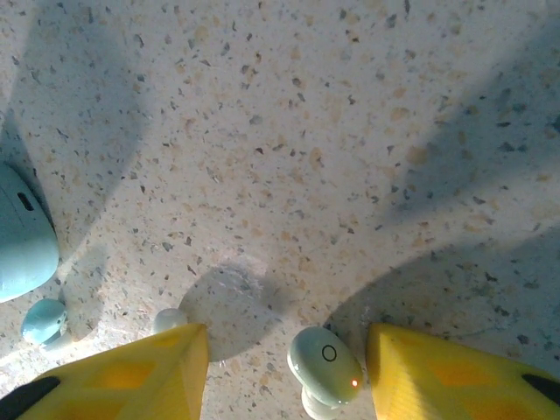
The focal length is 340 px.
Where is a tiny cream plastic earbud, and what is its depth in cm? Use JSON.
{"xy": [321, 362], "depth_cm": 8.8}
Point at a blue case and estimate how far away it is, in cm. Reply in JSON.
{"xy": [30, 254], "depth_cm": 12.9}
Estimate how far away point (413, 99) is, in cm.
7.6
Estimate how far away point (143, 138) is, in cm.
11.1
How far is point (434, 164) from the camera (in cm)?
7.7
